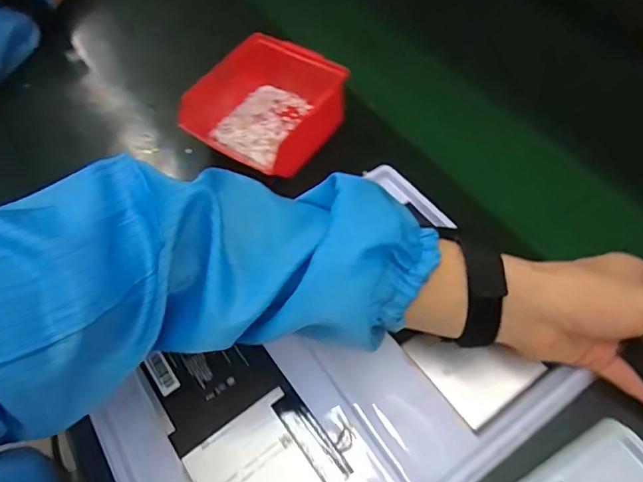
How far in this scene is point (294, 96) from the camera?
54.8 cm

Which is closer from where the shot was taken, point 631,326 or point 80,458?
point 631,326

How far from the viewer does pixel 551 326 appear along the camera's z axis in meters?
0.319

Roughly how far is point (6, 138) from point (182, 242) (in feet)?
1.368

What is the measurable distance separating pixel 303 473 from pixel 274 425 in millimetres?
37

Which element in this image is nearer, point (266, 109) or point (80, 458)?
point (80, 458)

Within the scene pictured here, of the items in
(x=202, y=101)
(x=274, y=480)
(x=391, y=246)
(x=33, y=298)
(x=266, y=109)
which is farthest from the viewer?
(x=266, y=109)

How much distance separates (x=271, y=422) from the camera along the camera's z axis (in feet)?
1.199

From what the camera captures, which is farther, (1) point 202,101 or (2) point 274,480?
(1) point 202,101

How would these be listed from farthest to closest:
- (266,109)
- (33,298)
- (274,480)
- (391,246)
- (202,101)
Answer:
(266,109)
(202,101)
(274,480)
(391,246)
(33,298)

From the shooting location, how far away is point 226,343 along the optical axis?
303 millimetres

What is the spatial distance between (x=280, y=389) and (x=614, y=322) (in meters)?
0.226

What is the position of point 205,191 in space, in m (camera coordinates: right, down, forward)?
(-0.066, -0.028, 0.282)

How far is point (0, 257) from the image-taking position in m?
0.239

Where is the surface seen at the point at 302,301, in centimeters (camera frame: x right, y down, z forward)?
(-1.1, 3.4, 29.1)

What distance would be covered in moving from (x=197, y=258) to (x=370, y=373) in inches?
6.24

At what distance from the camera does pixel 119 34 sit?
0.690 m

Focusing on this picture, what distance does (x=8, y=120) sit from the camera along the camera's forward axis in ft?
1.896

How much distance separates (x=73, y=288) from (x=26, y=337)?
0.099 ft

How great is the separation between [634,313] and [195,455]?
0.975ft

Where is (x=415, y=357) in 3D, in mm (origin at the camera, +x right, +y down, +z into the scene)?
(70, 86, 383)

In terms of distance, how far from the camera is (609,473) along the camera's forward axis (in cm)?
33.4

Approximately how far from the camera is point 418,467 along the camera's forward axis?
346mm
